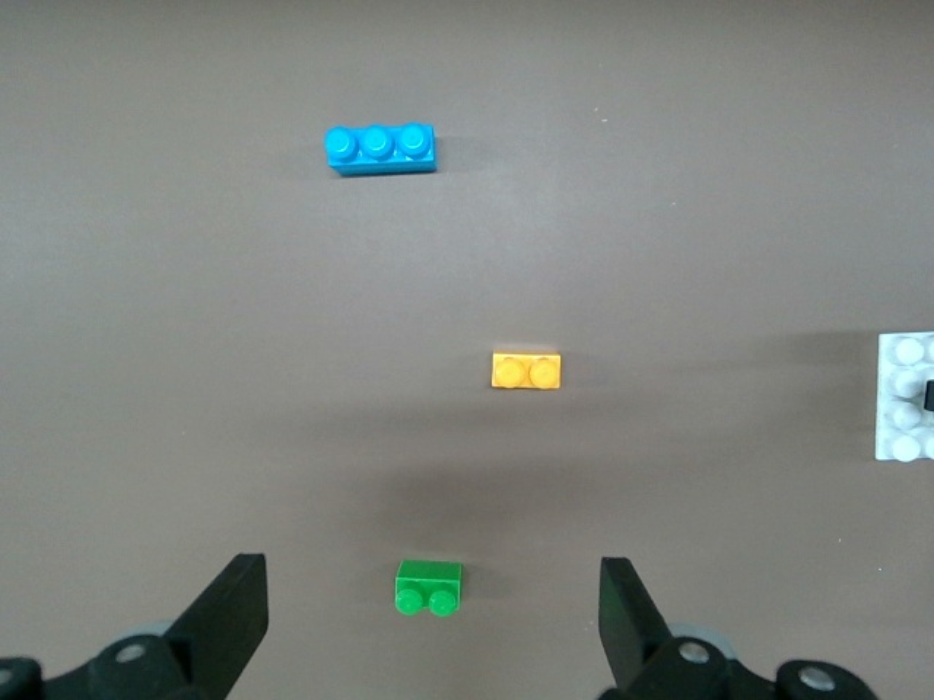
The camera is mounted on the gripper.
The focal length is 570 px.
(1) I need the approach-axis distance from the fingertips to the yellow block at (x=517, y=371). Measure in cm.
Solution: 35.3 cm
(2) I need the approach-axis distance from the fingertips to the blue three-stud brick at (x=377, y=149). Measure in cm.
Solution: 34.2 cm
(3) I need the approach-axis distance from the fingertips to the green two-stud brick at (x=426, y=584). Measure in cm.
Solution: 36.9 cm
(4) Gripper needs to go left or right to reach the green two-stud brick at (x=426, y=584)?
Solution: Left
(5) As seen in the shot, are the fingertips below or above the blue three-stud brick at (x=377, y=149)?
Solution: Below
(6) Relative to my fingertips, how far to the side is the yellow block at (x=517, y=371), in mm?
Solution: Right: 51 mm
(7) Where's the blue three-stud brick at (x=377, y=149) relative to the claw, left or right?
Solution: Left
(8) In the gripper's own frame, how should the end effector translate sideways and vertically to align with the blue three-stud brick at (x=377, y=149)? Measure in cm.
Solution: Left: 7.2 cm / up: 21.2 cm
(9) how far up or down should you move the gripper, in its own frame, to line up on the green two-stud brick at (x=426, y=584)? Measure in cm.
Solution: Down: 19.3 cm
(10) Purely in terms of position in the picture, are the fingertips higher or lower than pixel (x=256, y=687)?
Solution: Higher
